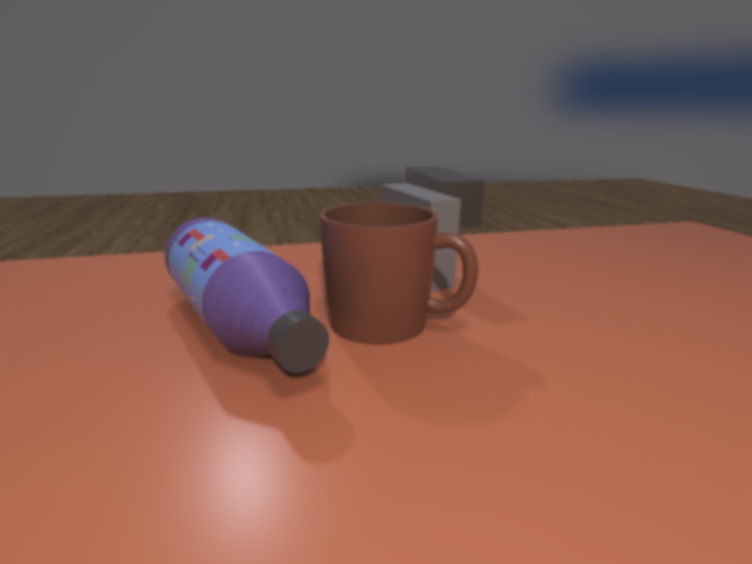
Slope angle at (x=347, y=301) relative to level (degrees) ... 86
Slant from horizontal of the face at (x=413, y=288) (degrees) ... 86
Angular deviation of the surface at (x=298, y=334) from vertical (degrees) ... 0
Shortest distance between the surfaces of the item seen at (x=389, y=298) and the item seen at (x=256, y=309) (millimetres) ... 16
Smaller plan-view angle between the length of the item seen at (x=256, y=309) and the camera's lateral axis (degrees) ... 55
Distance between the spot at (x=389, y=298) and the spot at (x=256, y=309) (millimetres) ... 85
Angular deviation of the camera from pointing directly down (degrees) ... 69
